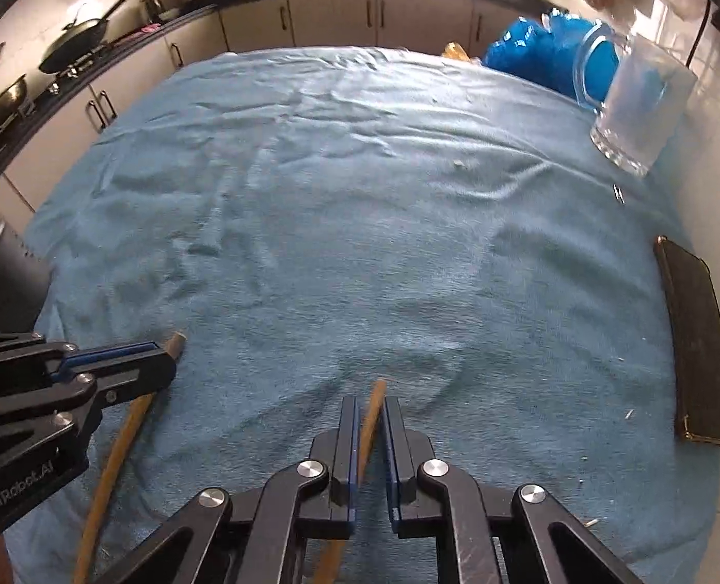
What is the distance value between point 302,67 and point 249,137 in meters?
0.17

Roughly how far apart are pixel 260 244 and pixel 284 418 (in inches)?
3.69

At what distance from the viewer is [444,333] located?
13.9 cm

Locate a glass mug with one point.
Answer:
[638,113]

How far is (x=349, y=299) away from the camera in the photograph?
0.488ft

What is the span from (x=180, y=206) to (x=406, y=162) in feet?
0.51

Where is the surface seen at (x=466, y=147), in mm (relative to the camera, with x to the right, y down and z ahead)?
(78, -110, 210)

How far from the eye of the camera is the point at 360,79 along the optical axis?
0.27 metres

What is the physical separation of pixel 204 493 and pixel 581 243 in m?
0.23

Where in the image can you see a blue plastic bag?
(535, 56)

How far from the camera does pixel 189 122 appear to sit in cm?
25.2

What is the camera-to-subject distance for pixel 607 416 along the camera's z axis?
0.11 m

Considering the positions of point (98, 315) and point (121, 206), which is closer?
point (98, 315)

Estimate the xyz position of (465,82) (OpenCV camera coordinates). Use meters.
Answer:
(0.113, -0.234, 0.279)

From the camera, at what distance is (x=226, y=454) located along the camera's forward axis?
11.3cm

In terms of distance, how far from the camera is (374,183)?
0.19 meters

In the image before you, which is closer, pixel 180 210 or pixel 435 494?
pixel 435 494

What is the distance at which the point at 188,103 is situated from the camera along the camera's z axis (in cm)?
28.1

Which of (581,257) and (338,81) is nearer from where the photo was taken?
(581,257)

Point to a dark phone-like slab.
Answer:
(698, 340)
